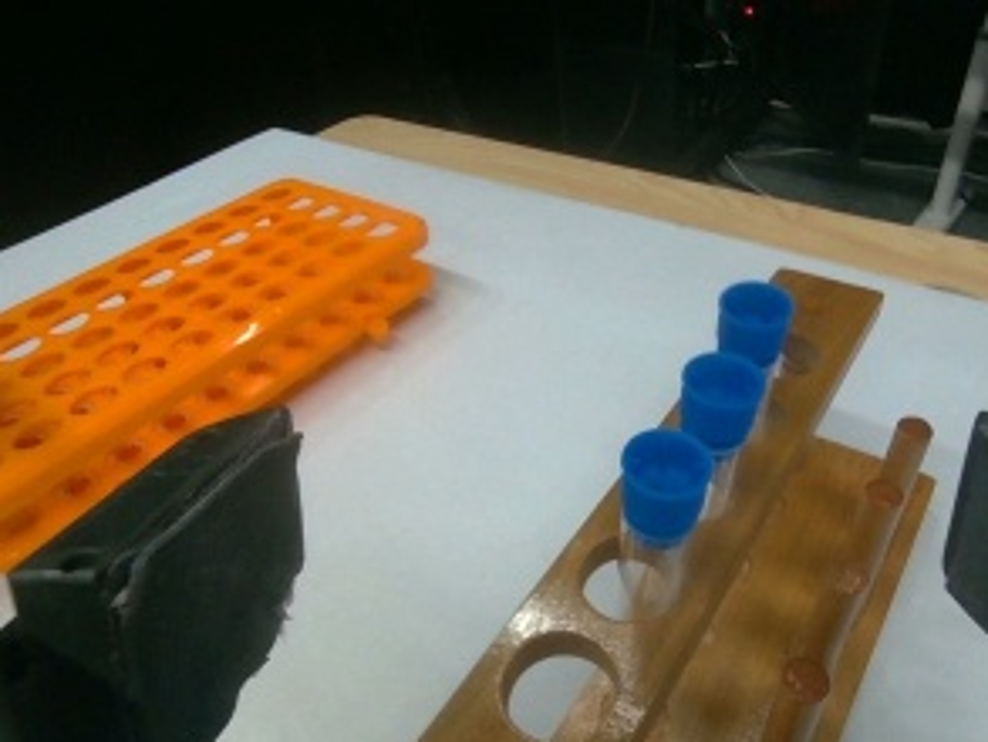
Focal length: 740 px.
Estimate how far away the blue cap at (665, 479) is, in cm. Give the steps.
Physical size: about 2.1 cm
Edges: (665, 430), (665, 544)
Size in the image = 544 - 430 = 114 px
Depth = focal length * physical size / size in the image = 740 * 2.1 / 114 = 13.6 cm
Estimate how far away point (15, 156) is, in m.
1.027
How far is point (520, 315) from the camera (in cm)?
39.2
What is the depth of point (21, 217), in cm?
105.4
